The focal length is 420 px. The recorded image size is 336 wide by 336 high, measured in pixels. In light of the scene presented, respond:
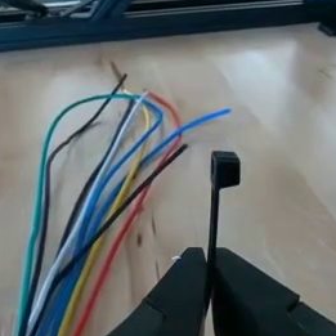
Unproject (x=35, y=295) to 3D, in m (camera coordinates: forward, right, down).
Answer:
(0.158, -0.051, 0.049)

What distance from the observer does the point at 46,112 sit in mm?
290

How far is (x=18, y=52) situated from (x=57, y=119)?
15.9 centimetres

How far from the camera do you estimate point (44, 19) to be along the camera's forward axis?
1.306ft

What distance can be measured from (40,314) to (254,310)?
10.7 centimetres

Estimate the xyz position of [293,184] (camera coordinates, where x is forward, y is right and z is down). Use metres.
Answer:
(0.213, 0.064, 0.009)

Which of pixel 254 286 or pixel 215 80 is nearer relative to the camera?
pixel 254 286

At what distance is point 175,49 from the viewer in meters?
0.390

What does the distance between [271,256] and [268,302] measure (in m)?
0.104

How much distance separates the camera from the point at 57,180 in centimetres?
22.1

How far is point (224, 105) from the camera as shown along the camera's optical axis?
292 millimetres

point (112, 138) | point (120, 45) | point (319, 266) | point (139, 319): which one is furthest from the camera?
point (120, 45)

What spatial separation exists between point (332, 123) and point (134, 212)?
14.6 cm

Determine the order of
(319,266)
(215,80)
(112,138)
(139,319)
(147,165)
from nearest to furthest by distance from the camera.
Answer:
(139,319), (319,266), (147,165), (112,138), (215,80)

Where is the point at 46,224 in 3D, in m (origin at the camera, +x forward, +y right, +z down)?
(0.192, -0.056, 0.026)

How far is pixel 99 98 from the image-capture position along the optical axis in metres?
0.306

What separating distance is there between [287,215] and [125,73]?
20.2cm

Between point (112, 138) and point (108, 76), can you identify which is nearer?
point (112, 138)

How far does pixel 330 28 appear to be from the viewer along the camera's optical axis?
1.334ft

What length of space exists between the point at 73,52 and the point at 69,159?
18.6 centimetres

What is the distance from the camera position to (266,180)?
21.6 centimetres

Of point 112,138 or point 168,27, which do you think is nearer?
point 112,138

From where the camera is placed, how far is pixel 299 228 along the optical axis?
185mm
